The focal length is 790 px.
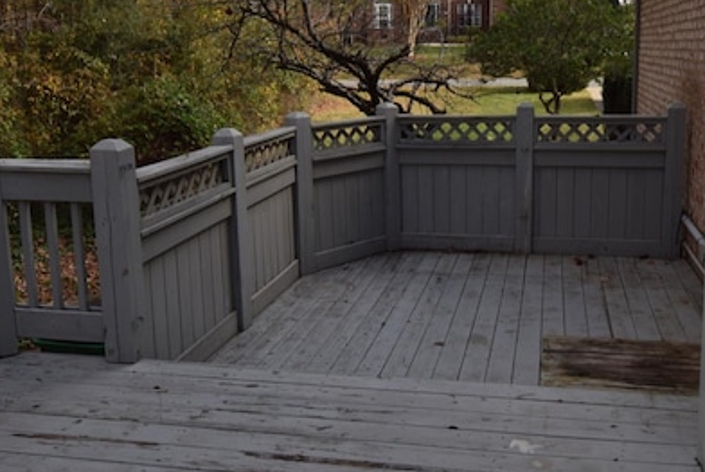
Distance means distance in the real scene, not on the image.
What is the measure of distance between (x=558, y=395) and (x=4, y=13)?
7.60 m

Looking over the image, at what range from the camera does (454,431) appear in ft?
9.40

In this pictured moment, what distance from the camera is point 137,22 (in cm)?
944

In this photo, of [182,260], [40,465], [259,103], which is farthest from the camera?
[259,103]

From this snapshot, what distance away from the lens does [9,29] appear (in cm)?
833

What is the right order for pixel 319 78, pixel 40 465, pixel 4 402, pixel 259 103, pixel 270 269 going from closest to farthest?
1. pixel 40 465
2. pixel 4 402
3. pixel 270 269
4. pixel 319 78
5. pixel 259 103

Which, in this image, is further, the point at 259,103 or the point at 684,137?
the point at 259,103

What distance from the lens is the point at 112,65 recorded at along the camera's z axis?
9915 mm

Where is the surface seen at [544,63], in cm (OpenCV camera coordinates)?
(250, -224, 1009)

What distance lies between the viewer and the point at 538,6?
32.3 feet

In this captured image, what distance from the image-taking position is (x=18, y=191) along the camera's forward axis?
3.51 meters

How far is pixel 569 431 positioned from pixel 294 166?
3265 millimetres

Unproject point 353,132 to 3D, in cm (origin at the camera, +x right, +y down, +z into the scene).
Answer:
(1, -82, 623)

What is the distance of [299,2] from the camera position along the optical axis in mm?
9379

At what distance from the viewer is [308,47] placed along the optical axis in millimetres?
9515

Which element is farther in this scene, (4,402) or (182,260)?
(182,260)

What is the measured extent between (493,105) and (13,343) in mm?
14611

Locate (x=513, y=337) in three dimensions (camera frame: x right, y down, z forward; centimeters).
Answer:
(92, 58, 452)

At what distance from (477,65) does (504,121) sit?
4.96 metres

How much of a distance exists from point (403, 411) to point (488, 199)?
3643 mm

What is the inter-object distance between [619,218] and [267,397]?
3928 millimetres

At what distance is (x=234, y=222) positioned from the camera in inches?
181

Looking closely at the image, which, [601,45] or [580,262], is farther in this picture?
[601,45]
